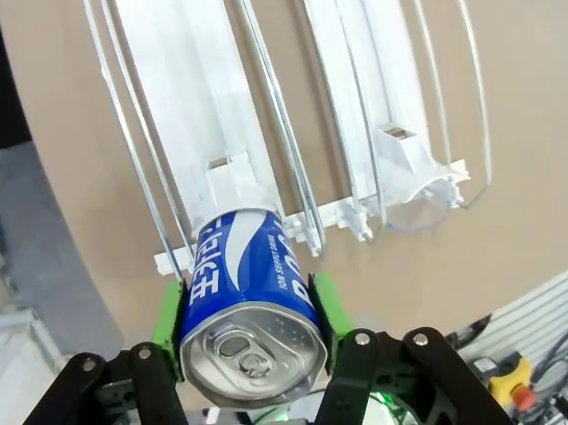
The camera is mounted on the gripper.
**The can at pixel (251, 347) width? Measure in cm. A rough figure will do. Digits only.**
4

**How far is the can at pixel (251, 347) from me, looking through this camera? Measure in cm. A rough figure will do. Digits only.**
12

